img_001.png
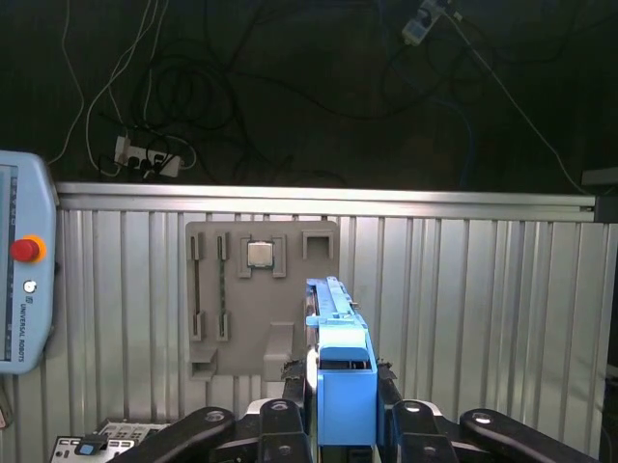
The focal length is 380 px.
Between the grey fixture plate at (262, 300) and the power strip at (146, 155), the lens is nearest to the grey fixture plate.
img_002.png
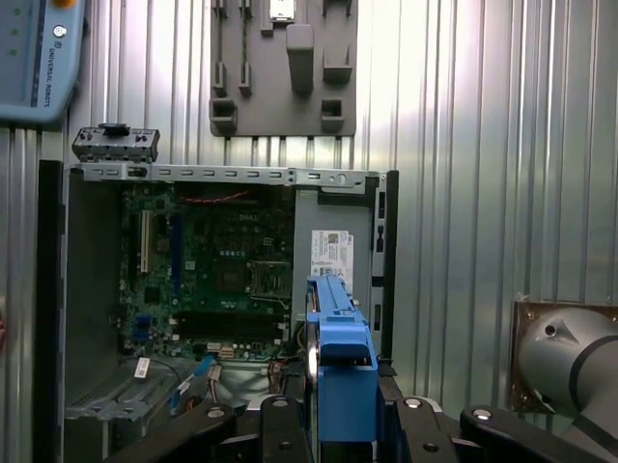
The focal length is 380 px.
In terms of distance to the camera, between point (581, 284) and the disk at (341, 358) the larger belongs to point (581, 284).
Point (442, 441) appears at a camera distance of 9.2 centimeters.
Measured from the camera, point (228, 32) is 53.5 centimeters away.
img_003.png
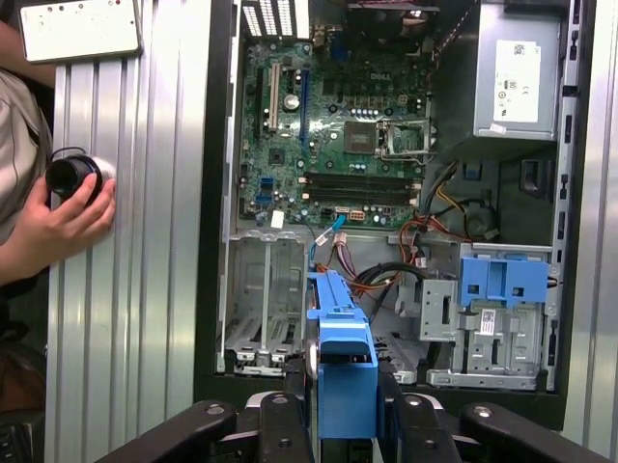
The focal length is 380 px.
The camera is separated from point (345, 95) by 50.6 centimeters.
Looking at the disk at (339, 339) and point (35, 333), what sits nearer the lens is the disk at (339, 339).
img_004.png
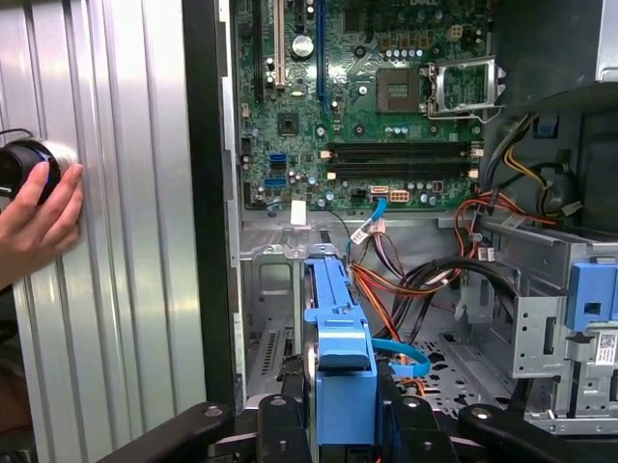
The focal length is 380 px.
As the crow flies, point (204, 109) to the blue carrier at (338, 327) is 15.9 centimeters.
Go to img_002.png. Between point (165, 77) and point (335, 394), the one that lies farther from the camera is point (165, 77).
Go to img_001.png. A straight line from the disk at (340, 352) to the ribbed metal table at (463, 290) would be 45.5 centimeters long.
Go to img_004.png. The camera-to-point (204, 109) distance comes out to 23.0 centimeters.
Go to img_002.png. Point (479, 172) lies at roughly 54.2 centimeters from the camera.
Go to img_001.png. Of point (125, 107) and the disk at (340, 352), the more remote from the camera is point (125, 107).
